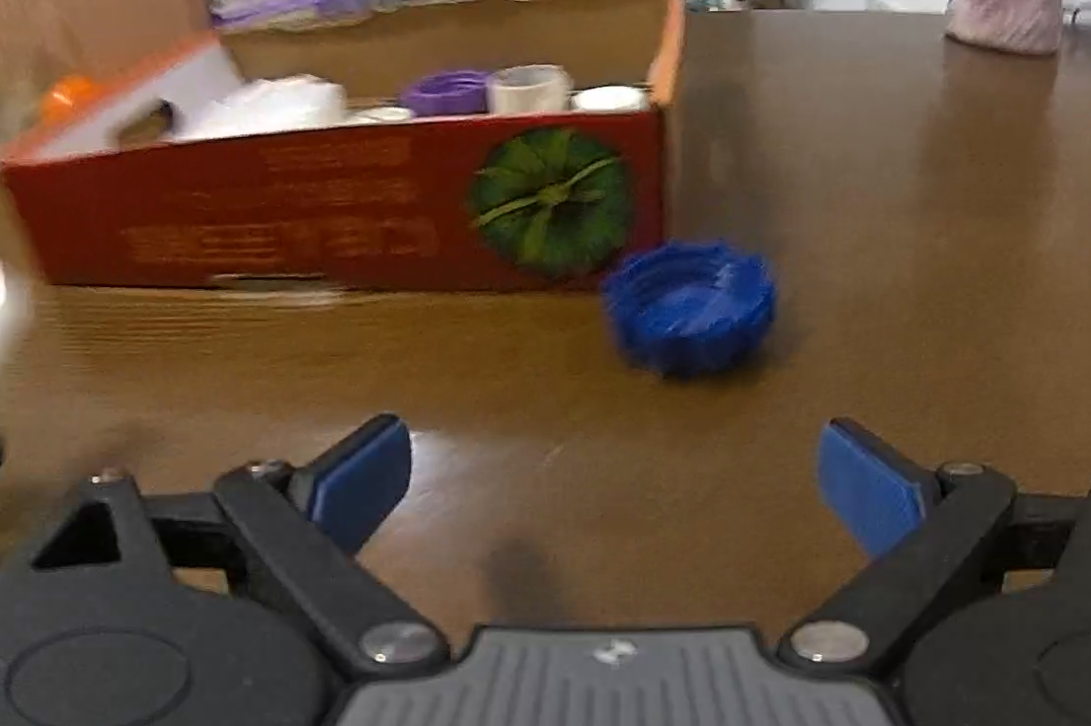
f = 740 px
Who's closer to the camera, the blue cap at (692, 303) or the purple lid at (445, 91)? The blue cap.
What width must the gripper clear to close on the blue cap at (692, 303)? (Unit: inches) Around 2.1 inches.
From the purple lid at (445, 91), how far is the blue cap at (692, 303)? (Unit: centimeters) Around 26.1 centimeters.
